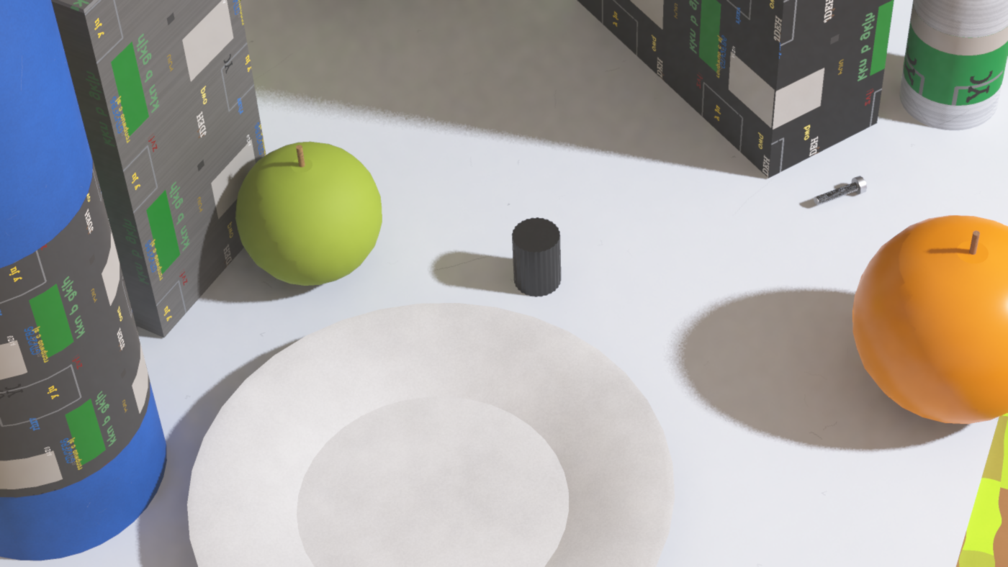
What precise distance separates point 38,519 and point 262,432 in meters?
0.092

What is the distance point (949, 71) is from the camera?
2.836ft

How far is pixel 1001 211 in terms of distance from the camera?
0.854 m

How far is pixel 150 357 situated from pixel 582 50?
25.7 cm

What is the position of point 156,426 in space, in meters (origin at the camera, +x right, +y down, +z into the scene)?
(-0.132, 0.054, 0.762)

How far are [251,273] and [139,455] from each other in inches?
4.87

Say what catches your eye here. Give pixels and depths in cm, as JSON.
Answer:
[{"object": "bolt", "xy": [844, 190], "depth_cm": 85.9}]

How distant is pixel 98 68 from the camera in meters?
0.714

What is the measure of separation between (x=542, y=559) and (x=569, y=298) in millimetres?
133

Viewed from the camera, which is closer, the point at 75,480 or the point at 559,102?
the point at 75,480

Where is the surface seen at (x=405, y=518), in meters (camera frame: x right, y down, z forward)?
(-0.037, 0.088, 0.752)

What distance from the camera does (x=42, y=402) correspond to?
688 mm

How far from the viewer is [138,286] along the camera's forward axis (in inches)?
31.65

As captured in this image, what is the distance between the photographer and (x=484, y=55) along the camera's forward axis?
3.063 ft

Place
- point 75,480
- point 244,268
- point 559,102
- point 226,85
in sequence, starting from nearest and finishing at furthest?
point 75,480, point 226,85, point 244,268, point 559,102

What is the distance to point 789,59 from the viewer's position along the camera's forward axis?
0.825 m

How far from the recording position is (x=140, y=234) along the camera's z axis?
777 mm

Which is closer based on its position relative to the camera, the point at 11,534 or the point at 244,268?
the point at 11,534
